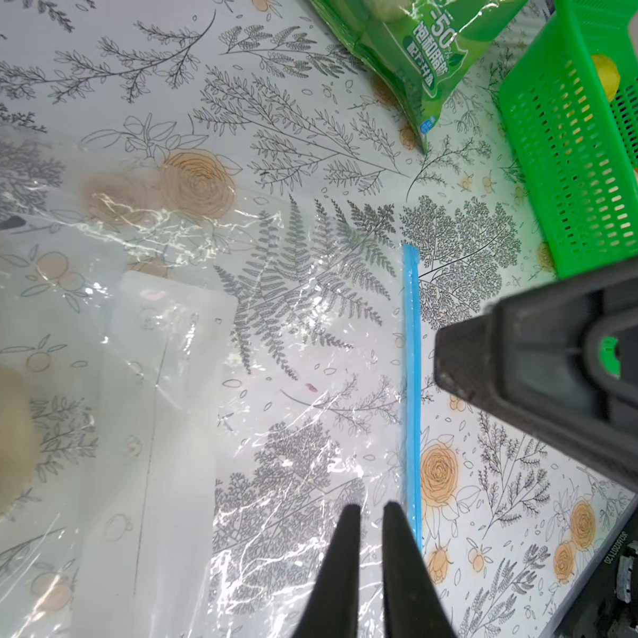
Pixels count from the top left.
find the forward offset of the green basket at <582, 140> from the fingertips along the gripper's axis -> 27.0 centimetres
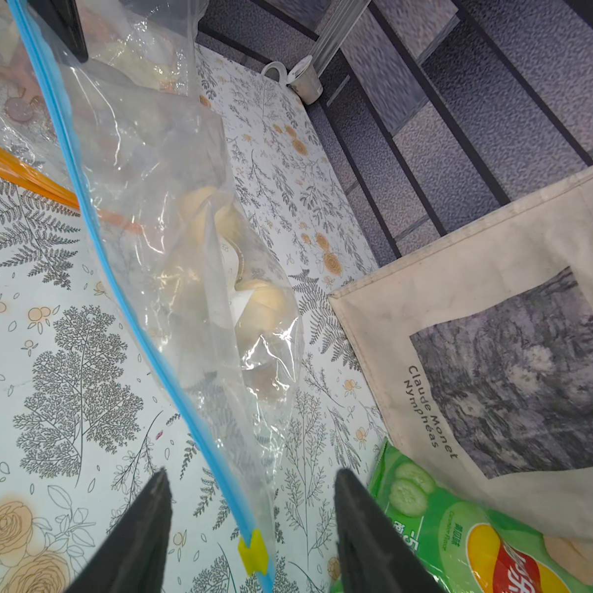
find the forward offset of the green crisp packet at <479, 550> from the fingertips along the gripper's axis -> 10.4 centimetres
